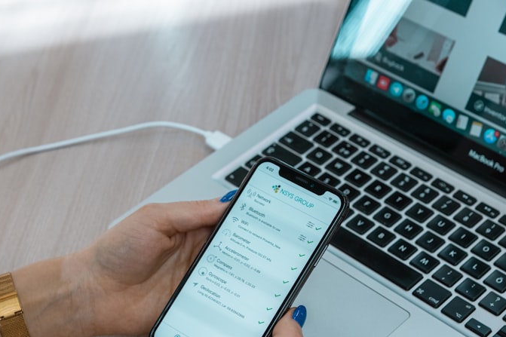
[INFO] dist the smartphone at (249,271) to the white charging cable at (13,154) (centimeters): 25
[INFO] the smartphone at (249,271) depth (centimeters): 65
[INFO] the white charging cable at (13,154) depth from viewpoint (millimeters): 796
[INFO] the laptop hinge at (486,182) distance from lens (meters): 0.75
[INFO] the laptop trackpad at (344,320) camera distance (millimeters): 676
